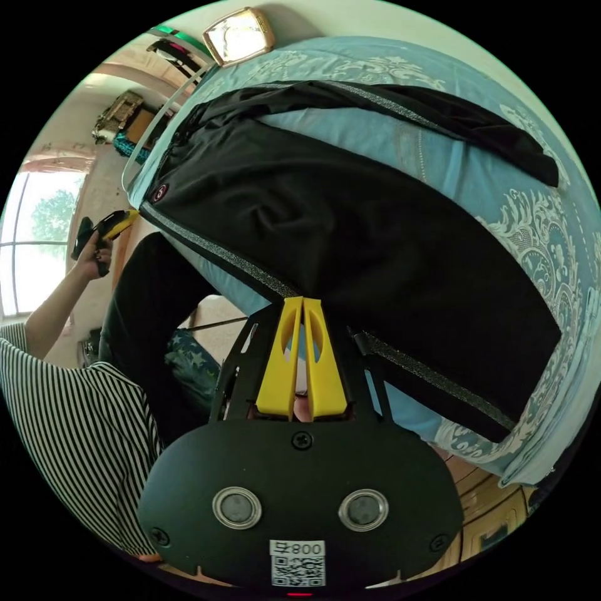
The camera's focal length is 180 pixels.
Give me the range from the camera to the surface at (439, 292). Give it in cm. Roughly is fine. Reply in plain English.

16 cm or so.

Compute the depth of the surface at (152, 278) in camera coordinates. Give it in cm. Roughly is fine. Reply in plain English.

The surface at (152, 278) sits about 32 cm away.

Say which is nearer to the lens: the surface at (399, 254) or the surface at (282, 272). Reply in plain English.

The closer one is the surface at (399, 254).

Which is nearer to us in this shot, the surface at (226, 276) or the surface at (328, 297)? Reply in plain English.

That's the surface at (328, 297).

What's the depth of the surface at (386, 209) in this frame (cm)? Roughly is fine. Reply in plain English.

I'd say 17 cm.

